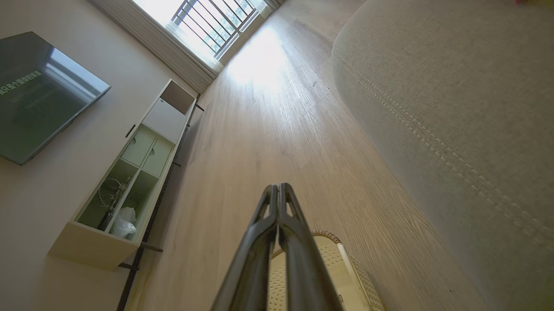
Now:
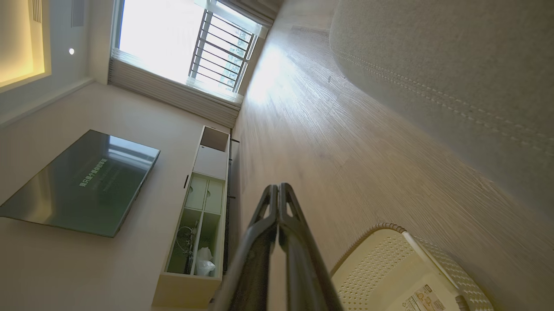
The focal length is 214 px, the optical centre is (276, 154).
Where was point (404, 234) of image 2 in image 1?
[338, 245]
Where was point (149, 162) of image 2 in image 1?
[93, 96]
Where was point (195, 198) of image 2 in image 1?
[135, 153]
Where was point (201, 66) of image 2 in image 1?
[188, 16]
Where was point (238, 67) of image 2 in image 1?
[228, 35]
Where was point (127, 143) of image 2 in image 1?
[74, 64]
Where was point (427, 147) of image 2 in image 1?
[377, 175]
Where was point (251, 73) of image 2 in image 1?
[240, 47]
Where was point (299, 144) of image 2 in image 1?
[264, 134]
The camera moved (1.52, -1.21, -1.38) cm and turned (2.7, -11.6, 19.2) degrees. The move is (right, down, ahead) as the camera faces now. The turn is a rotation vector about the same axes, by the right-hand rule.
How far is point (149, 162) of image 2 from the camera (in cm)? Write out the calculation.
Match in image 1: (93, 96)
Lens distortion: small
Without the rotation = (93, 96) rotated by (-2.7, 11.6, -19.2) degrees = (152, 161)
Shift in x = 152 − 149 = 3 px, too small to triangulate
Estimated depth ≈ 200.7 cm
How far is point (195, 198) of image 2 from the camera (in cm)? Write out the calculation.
Match in image 1: (135, 153)
Lens distortion: small
Without the rotation = (135, 153) rotated by (-2.7, 11.6, -19.2) degrees = (197, 198)
Shift in x = 197 − 195 = 2 px, too small to triangulate
Estimated depth ≈ 155.8 cm
